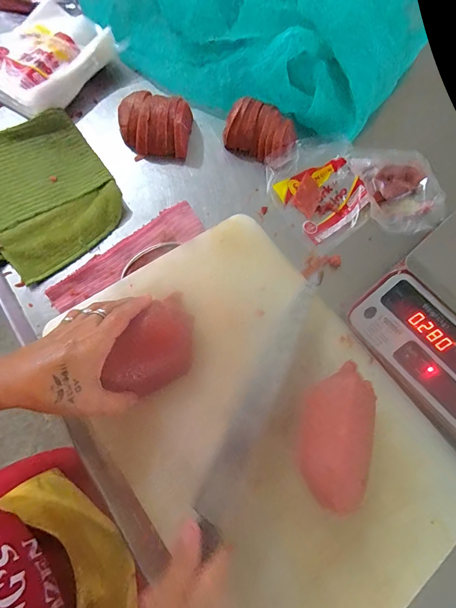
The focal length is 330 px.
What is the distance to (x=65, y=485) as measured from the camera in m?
0.453

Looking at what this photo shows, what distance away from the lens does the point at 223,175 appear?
20.33 inches

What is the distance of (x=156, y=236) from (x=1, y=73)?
350 mm

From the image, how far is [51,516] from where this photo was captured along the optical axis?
0.356 m

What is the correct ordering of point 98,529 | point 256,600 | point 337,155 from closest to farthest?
point 256,600 → point 98,529 → point 337,155

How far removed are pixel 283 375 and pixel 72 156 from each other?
16.79 inches

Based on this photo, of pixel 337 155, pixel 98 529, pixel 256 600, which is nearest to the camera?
pixel 256 600

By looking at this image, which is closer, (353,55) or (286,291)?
(286,291)

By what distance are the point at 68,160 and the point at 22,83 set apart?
0.141 meters

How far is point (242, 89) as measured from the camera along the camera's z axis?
1.694ft

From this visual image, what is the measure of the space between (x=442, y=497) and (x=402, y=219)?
36.8 centimetres

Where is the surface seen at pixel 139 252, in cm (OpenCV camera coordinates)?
(-11.5, -6.8, 43.9)

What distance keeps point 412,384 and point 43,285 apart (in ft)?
1.484

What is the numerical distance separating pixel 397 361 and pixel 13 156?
1.875ft

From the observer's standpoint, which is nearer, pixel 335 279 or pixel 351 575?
pixel 351 575

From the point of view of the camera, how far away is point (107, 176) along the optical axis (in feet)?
1.548

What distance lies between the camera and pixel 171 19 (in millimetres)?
554

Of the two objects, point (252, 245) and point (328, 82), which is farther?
point (328, 82)

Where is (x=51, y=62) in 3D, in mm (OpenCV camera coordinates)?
(-272, -373, 521)

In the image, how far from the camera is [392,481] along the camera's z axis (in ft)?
1.147

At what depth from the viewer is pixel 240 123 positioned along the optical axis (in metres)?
0.497

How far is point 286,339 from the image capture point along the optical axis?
362 mm

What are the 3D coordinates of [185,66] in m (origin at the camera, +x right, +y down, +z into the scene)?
(-0.070, -0.394, 0.557)
